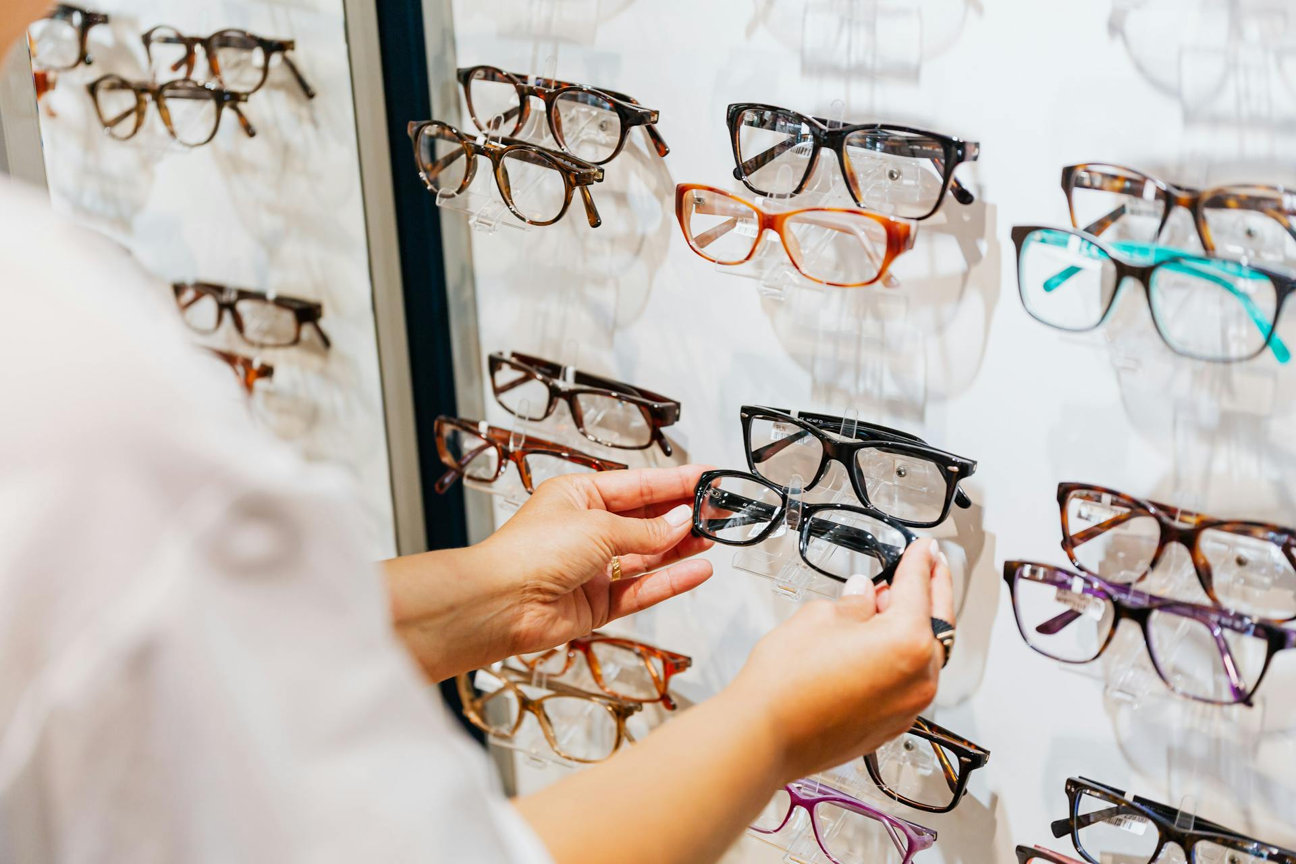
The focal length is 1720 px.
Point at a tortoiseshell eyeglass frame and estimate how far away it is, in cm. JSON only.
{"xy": [836, 144], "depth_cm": 93.2}
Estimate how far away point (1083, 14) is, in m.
0.866
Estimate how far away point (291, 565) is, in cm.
57.1
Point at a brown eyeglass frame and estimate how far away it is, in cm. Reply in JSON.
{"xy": [777, 224], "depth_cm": 97.3}
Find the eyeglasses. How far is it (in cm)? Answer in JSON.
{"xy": [859, 157], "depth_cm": 94.6}
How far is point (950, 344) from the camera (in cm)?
95.9
